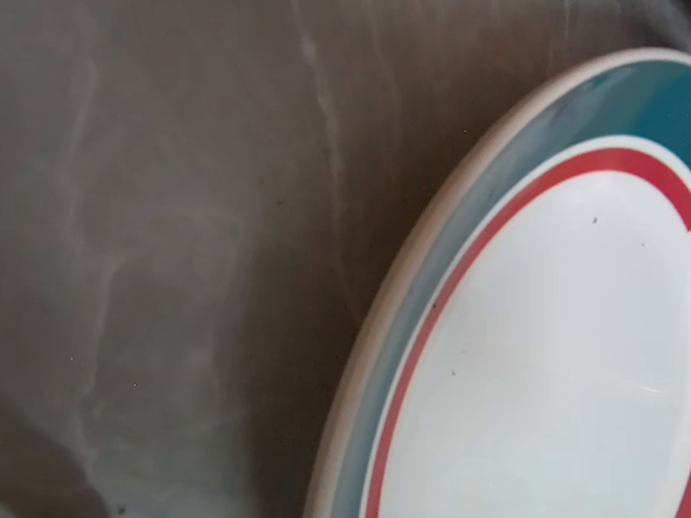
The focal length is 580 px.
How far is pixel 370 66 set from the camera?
11.7 centimetres

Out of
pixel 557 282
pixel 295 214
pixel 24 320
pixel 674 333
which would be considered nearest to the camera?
pixel 24 320

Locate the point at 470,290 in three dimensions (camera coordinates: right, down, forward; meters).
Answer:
(0.028, 0.007, 0.133)

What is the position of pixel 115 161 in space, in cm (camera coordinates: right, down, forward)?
(-3.6, -1.5, 9.3)

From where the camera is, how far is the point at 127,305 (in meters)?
0.098

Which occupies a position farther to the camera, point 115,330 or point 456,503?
point 456,503

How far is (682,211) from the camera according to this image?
17.9cm

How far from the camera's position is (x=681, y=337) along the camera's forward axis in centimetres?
19.9

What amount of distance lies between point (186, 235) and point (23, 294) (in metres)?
0.026

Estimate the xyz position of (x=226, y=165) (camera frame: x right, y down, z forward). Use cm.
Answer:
(-2.1, -1.6, 10.3)

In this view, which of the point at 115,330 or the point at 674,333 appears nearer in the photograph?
the point at 115,330

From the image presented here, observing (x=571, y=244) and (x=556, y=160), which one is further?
(x=571, y=244)

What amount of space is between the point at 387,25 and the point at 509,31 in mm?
38

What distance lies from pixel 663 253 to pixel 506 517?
9.1 centimetres

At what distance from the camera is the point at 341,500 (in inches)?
3.89

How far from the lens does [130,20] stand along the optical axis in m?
0.090

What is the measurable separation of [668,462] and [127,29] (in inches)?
8.38

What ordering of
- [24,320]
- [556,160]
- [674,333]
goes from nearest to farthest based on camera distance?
[24,320], [556,160], [674,333]

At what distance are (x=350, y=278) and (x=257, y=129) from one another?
0.117 feet

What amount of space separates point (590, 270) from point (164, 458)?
12.1 centimetres

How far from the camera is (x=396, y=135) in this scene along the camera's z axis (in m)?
0.123

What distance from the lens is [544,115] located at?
0.368ft

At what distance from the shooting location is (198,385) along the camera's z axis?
4.23 inches
